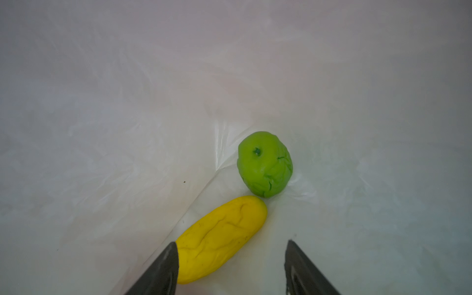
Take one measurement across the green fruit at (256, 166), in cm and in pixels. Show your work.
Real size ≈ 6.0 cm
Edges: (240, 175), (288, 152)
Size in the image = √((288 − 240)² + (175 − 152)²) = 53 px
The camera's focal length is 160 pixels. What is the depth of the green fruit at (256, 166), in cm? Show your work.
Distance = focal length × real size ÷ size in the image = 160 × 6.0 ÷ 53 = 18.1 cm
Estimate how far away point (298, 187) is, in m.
0.221
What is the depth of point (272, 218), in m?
0.206
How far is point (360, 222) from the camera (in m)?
0.181
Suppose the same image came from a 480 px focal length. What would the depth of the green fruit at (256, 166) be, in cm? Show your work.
Distance = focal length × real size ÷ size in the image = 480 × 6.0 ÷ 53 = 54.3 cm
